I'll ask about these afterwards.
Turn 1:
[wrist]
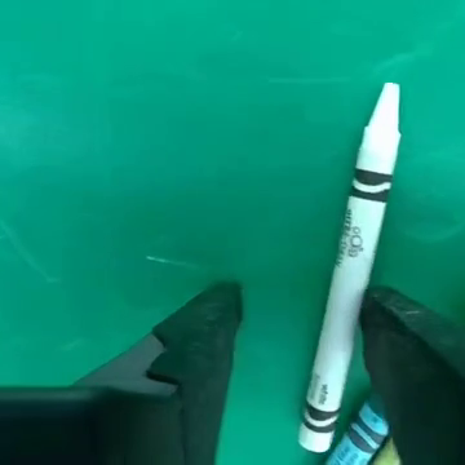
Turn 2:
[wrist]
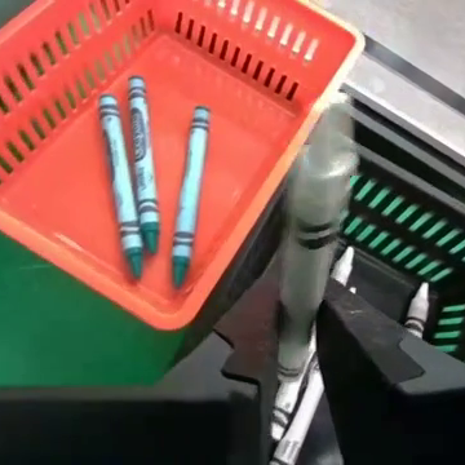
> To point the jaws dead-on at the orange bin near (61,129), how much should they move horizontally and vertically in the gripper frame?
left 10.6cm, up 3.1cm
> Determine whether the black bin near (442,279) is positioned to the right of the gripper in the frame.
yep
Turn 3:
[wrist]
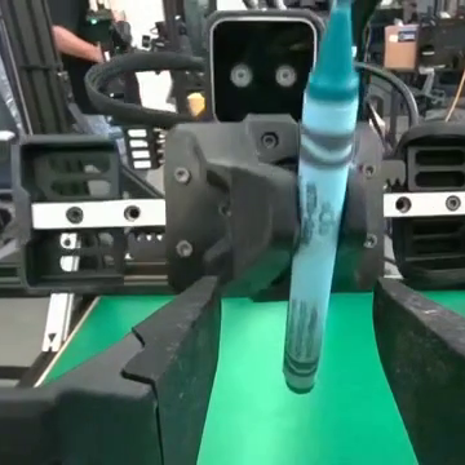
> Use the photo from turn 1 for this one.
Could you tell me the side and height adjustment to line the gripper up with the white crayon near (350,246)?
right 1.0cm, up 1.6cm
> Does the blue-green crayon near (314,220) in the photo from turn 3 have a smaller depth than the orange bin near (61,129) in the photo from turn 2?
yep
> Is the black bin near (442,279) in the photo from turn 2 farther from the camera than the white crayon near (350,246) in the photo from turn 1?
yep
